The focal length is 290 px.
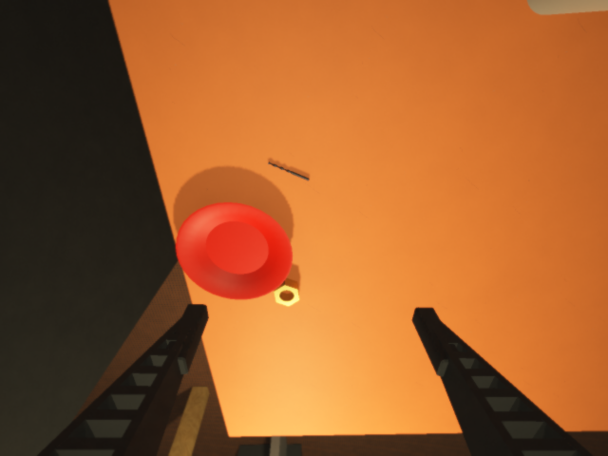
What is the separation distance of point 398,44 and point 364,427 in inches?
25.45

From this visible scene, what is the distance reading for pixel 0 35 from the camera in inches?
20.16

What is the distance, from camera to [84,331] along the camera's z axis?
68.5cm

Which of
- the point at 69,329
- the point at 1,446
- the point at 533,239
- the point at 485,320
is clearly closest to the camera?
the point at 533,239

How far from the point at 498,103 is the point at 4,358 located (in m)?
0.825

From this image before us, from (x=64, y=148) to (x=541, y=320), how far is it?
3.155 ft

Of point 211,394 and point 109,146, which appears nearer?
point 109,146

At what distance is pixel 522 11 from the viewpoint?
26.3 cm

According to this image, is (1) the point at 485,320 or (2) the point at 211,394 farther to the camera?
(2) the point at 211,394

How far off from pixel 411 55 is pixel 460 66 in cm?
5.0

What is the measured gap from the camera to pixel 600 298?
423 millimetres

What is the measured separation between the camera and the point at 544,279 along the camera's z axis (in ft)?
1.334

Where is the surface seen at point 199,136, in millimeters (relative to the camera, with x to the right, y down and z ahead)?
(-113, -99, 315)

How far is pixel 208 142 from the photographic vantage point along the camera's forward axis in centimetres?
31.7

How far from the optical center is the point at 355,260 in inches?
15.41

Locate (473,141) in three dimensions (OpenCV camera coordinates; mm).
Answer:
(184, -94, 317)

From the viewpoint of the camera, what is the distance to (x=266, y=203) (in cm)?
35.2
